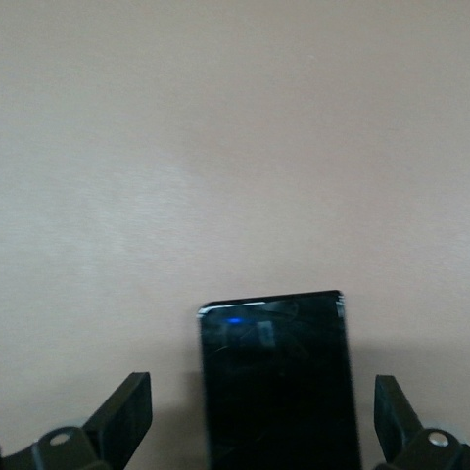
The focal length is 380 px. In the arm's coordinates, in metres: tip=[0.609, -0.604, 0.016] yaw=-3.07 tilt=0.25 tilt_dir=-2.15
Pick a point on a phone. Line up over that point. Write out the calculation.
Phone: pixel (279, 397)
Spot straight below the gripper: (262, 378)
Error right in the image ≈ 0.007 m
Error up in the image ≈ -0.009 m
Image right, in the arm's axes = (cos(yaw), sin(yaw)) = (cos(-3.07), sin(-3.07)) = (-0.997, -0.072)
Image up, in the arm's axes = (-sin(yaw), cos(yaw)) = (0.072, -0.997)
Move = error right * image right + error up * image up = 0.007 * (-0.997, -0.072) + (-0.009) * (0.072, -0.997) = (-0.008, 0.008) m
Target = tip + move = (0.609, -0.604) + (-0.008, 0.008) = (0.601, -0.596) m
Distance to move = sqrt((-0.008)^2 + 0.008^2) = 0.011 m
Already lined up (within 0.02 m)? 0.011 < 0.02, so yes
